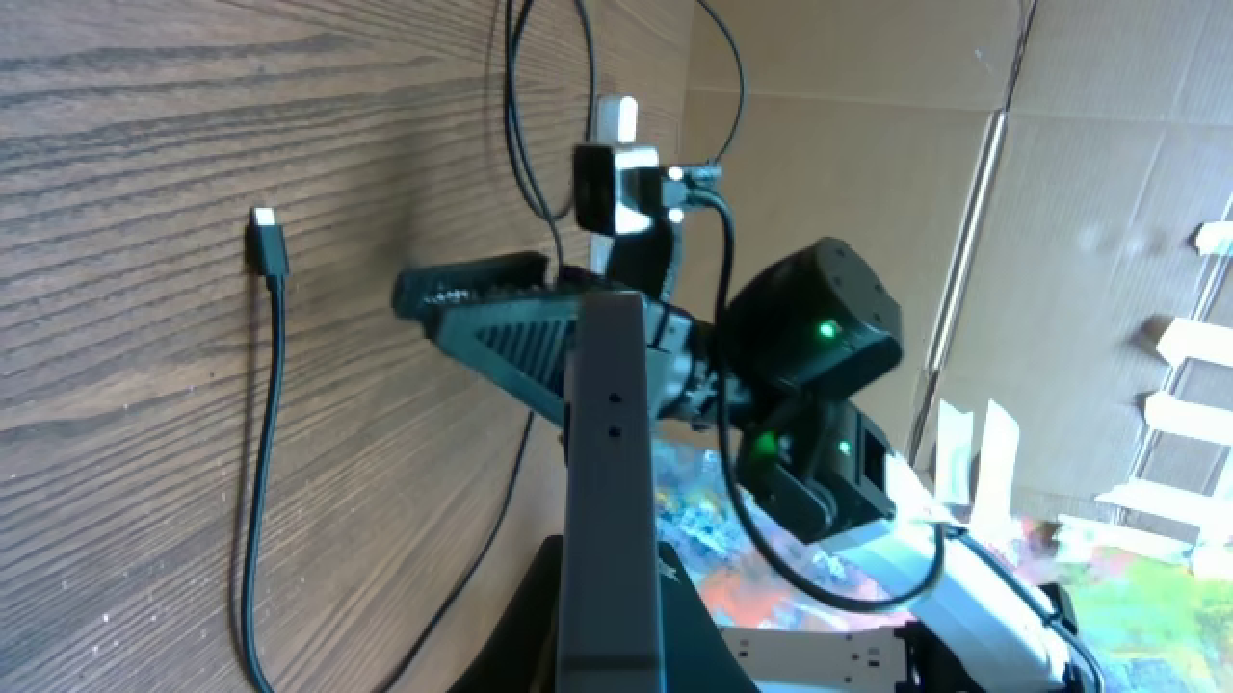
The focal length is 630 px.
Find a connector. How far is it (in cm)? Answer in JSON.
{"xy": [266, 243], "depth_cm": 24.8}
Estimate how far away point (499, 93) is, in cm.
41.7
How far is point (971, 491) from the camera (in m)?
1.009
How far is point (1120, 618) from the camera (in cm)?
100.0
